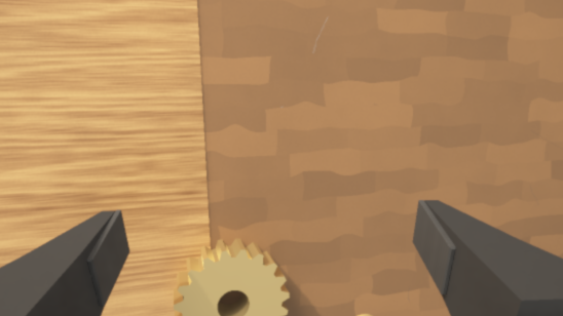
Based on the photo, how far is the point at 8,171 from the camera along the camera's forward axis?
0.477ft

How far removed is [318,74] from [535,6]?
113mm

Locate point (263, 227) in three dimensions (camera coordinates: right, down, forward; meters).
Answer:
(-0.008, 0.030, 0.175)

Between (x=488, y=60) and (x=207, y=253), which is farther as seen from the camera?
(x=488, y=60)

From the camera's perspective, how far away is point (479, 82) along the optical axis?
0.193 m

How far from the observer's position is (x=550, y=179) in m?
0.212

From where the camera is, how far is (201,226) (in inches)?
6.59

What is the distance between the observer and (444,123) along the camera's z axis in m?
0.191

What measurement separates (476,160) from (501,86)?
0.121ft

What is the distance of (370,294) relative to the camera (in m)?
0.194

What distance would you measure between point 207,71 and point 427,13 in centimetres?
10.0

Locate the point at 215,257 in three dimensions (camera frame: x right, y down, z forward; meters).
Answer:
(-0.026, 0.039, 0.162)

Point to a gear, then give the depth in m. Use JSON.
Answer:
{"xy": [226, 277], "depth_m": 0.159}

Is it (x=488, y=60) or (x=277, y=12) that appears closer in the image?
(x=277, y=12)

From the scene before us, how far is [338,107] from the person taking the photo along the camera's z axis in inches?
6.93

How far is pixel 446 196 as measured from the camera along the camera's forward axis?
0.647 feet

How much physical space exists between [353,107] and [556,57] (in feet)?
0.357
